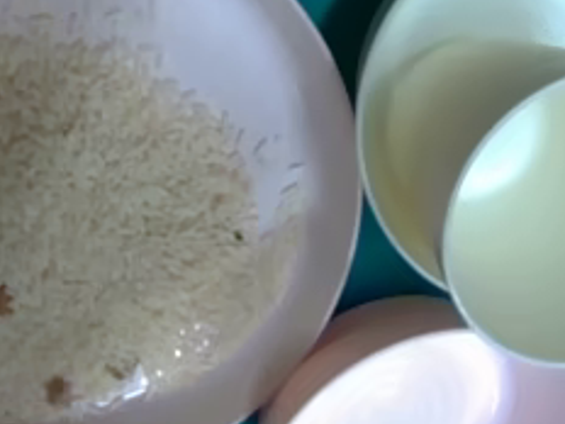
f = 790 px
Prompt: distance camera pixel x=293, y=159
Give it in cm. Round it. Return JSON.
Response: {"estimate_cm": 25}

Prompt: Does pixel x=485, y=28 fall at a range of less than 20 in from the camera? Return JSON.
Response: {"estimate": true}

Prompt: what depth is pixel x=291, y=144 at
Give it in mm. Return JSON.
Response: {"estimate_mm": 243}

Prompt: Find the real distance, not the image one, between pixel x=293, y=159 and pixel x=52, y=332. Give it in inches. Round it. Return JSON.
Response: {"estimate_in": 4}

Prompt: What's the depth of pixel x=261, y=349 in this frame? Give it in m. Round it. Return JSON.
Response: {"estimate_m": 0.26}

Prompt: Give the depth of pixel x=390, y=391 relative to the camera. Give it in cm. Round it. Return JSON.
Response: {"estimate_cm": 29}

